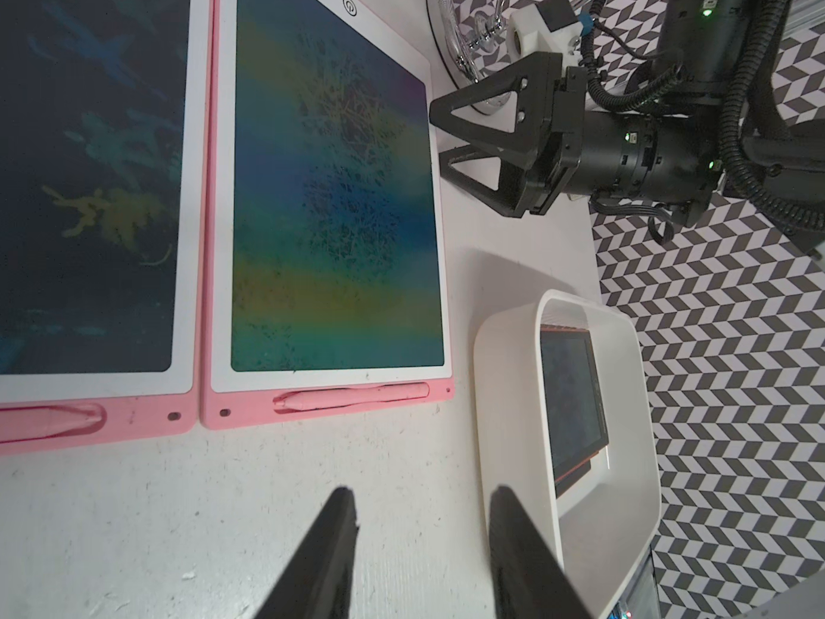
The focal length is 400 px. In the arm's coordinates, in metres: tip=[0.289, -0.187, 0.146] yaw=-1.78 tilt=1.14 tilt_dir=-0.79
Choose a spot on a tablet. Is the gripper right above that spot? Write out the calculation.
Tablet: at (329, 263)
Spot straight below the gripper: (175, 492)
Gap right in the picture ≈ 0.064 m
Gap up in the picture ≈ 0.119 m
Picture right, in the arm's axes = (cos(yaw), sin(yaw)) = (cos(-1.78), sin(-1.78)) = (-0.208, -0.978)
Picture up, in the arm's axes = (-sin(yaw), cos(yaw)) = (0.978, -0.208)
Move = gap right × picture right + gap up × picture up = 0.064 × (-0.208, -0.978) + 0.119 × (0.978, -0.208) = (0.103, -0.087) m
New position = tip + move = (0.289, -0.187) + (0.103, -0.087) = (0.392, -0.274) m
Length of the move = √(0.103² + (-0.087)²) = 0.135 m
Lined up (within 0.02 m)? 0.135 ≥ 0.02, so no
